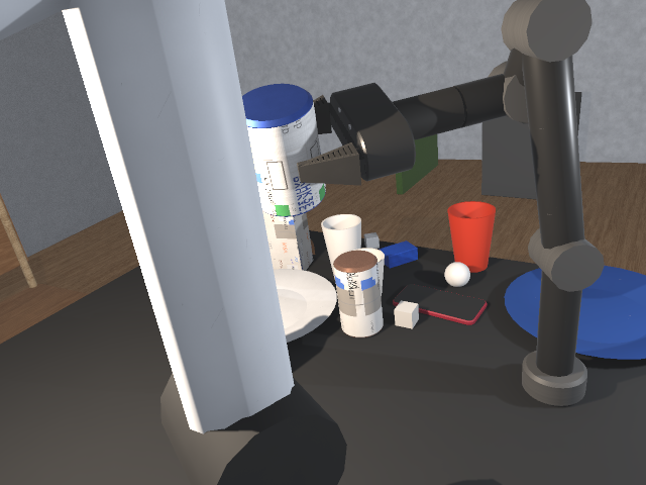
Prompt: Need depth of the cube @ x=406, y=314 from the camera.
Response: Approx. 769 millimetres.

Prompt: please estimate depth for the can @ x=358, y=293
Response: Approx. 731 millimetres.

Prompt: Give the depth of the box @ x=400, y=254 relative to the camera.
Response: Approx. 953 millimetres.

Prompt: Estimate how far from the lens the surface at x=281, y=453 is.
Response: Approx. 324 millimetres.

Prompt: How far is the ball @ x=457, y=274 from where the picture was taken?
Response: Approx. 842 millimetres.

